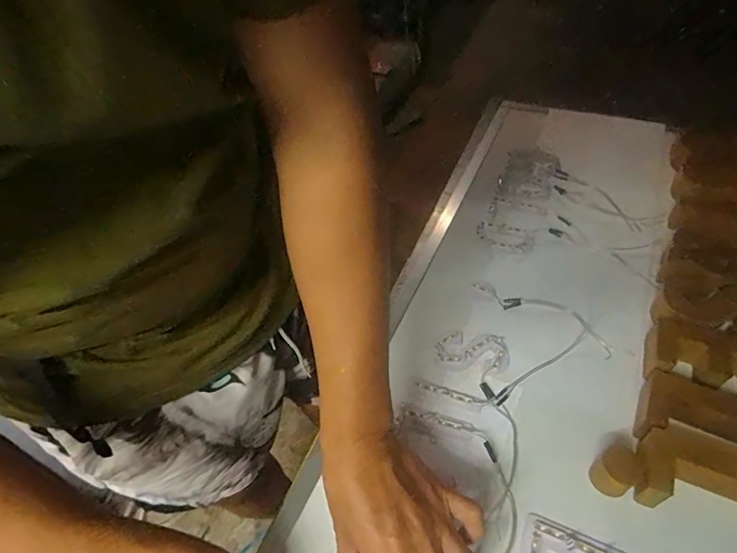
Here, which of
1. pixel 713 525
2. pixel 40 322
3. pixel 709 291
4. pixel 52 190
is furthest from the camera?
pixel 709 291

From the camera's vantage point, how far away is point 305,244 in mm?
338

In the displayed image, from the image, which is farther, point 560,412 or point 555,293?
point 555,293

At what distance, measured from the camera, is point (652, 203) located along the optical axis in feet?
2.11

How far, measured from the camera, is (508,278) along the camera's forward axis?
1.808 feet

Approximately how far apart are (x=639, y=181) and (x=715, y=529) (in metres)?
0.50

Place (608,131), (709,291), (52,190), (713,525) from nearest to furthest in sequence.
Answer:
(52,190), (713,525), (709,291), (608,131)

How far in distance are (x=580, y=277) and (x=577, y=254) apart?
41 millimetres

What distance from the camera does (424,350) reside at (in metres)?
0.50

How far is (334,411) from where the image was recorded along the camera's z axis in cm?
34.3

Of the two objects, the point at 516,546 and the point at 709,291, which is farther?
the point at 709,291

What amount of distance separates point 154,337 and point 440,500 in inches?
11.28

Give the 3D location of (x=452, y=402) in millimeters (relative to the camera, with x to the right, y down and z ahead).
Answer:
(89, 132, 459)

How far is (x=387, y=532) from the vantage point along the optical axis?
30.9cm

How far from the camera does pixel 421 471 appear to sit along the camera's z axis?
0.35 metres

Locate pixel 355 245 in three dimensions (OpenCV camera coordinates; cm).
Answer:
(-0.9, -2.2, 32.2)

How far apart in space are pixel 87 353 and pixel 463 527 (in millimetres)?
342

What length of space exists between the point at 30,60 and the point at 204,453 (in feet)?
1.46

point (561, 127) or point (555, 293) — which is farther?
point (561, 127)

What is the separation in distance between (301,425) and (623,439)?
975mm

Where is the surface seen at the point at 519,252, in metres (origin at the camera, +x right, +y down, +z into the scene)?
(0.202, -0.032, 0.576)

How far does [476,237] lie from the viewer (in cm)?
60.2

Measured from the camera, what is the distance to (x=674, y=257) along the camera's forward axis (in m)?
0.53
